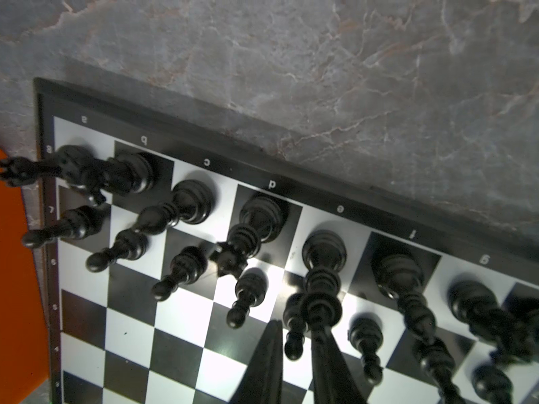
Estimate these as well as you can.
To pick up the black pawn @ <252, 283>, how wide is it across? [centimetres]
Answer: 1.2 cm
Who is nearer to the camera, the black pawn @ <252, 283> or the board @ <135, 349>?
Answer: The black pawn
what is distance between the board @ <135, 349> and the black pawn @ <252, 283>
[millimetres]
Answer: 98 mm
